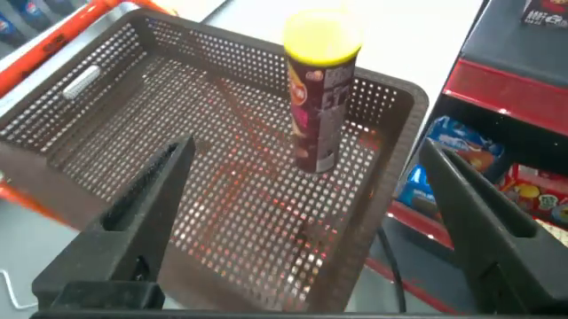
In this image, the depth of the surface at 145,60 is roughly 0.556 meters.
Looking through the camera, the can seen at 321,97 is about 0.276 meters away.
The z-distance from the camera to the surface at 542,24 is 0.321 meters.
The estimated depth of the surface at 176,131 from the camera is 0.482 meters.
Relative to the camera, the surface at 500,104 sits at a depth of 0.319 meters.
In the real scene, the can seen at 321,97 and the surface at 500,104 are separated by 0.208 meters, point to point.
